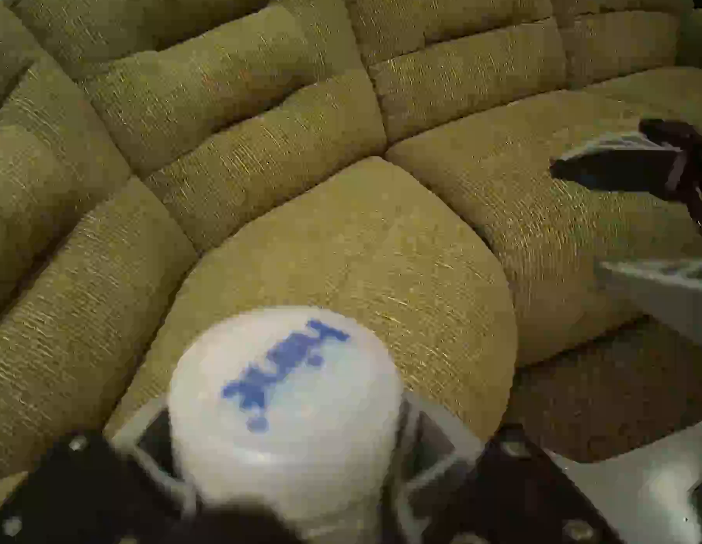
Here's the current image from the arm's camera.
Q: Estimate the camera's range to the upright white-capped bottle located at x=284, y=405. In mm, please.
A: 76 millimeters
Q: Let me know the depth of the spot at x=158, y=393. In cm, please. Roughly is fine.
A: 49 centimeters
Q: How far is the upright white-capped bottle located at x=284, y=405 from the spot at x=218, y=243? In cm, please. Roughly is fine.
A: 78 centimeters
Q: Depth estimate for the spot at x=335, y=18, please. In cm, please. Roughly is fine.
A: 85 centimeters
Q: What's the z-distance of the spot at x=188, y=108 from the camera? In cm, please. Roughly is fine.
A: 70 centimeters
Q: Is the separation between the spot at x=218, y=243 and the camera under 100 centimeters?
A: yes
